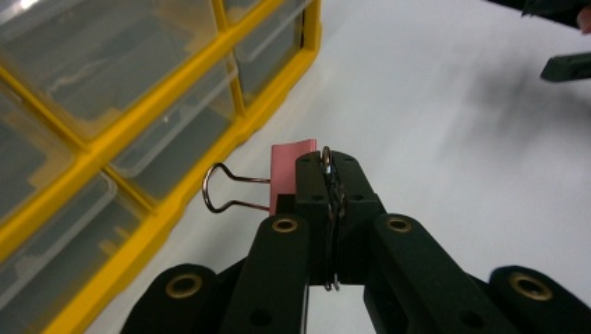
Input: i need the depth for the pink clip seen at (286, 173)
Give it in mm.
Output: It's about 126 millimetres away.
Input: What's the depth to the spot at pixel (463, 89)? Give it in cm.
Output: The depth is 35.6 centimetres.
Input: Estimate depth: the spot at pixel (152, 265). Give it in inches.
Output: It's 9.9 inches away.
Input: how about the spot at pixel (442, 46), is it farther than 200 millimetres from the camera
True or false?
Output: True.
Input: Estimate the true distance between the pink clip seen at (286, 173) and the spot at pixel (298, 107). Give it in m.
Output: It comes to 0.224 metres.
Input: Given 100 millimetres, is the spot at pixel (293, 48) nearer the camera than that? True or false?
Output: False.
